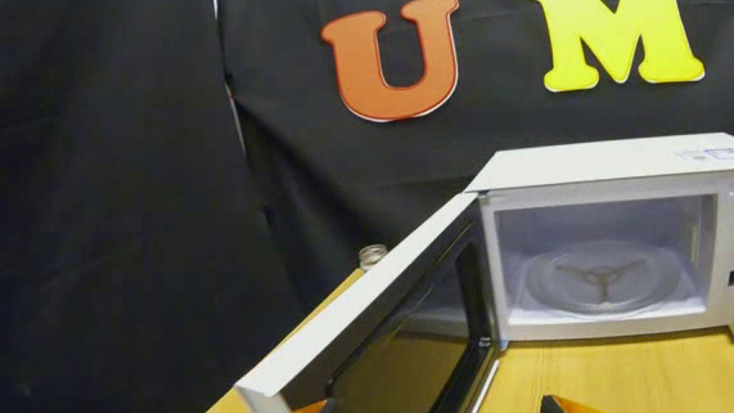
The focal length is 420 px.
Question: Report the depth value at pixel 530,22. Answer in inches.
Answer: 27.0

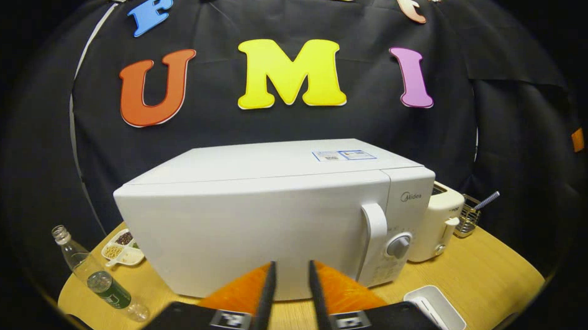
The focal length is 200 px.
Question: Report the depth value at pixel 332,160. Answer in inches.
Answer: 9.5

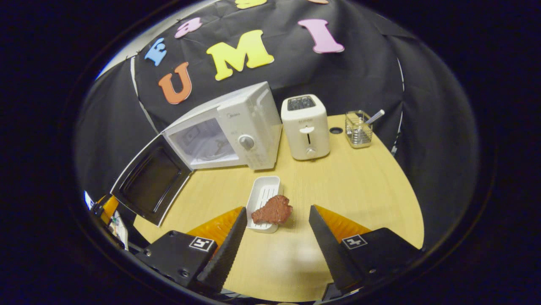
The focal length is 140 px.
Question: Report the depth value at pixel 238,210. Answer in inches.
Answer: 5.2

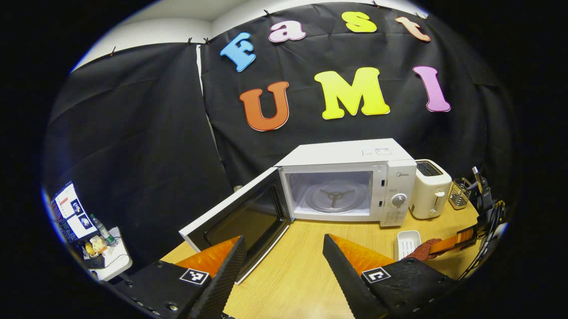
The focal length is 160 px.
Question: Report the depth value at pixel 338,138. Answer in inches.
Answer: 29.6

